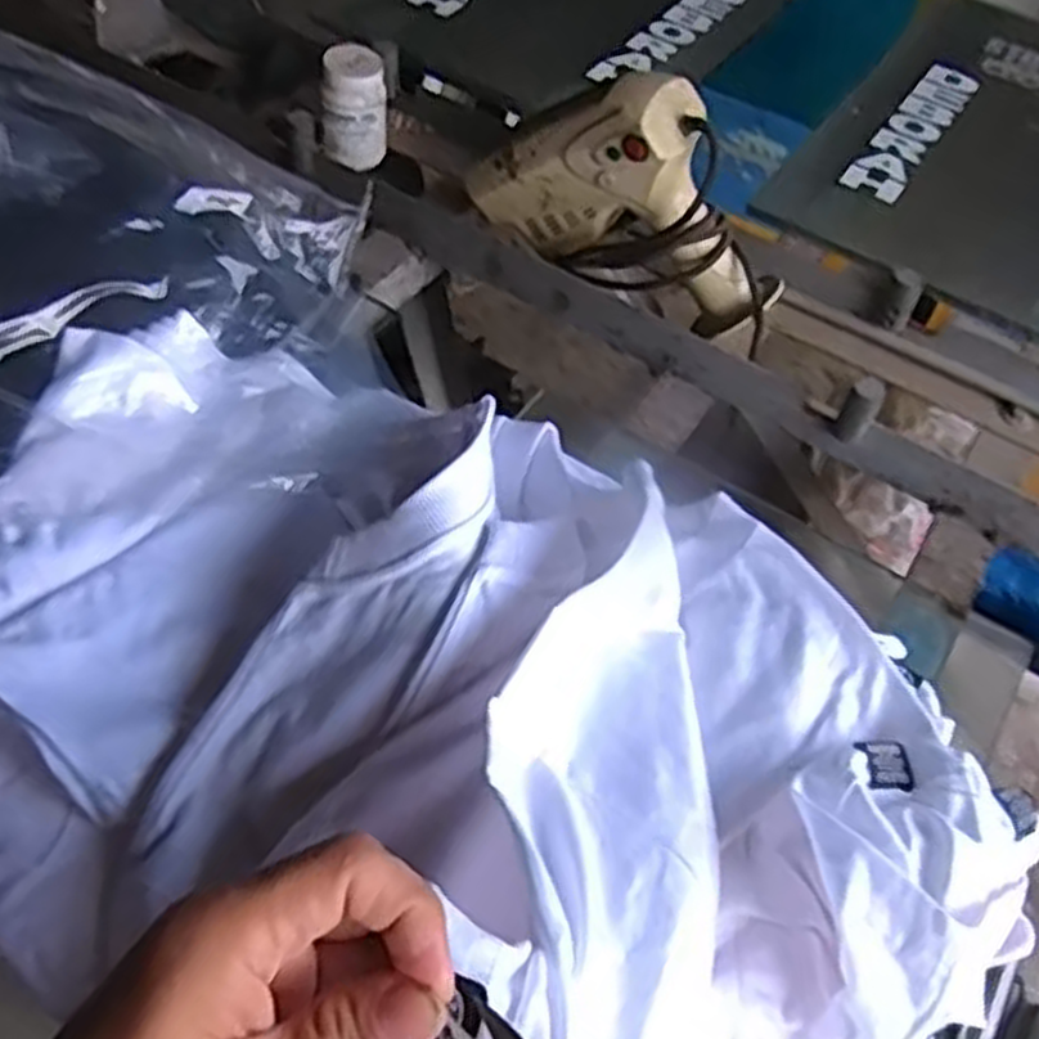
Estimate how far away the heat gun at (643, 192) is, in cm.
85.5
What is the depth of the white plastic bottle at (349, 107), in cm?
99.1
